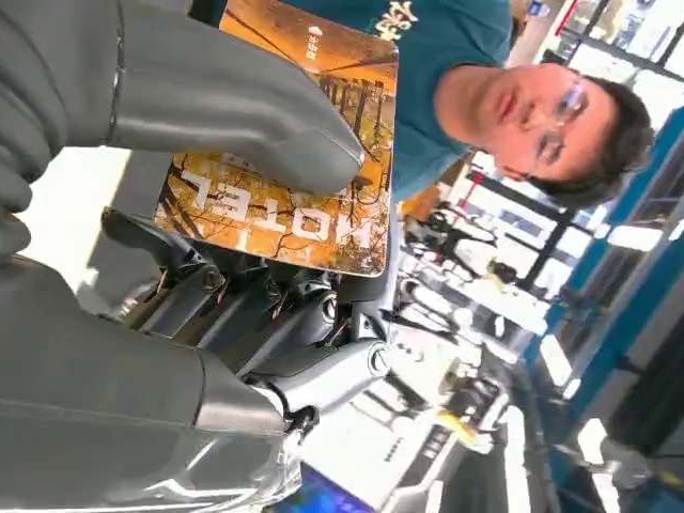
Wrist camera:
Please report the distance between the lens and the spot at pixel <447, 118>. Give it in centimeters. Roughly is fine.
76cm
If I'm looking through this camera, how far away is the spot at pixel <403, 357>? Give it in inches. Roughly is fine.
80in
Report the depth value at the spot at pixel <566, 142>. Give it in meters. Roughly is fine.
0.67m
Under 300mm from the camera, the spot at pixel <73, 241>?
no
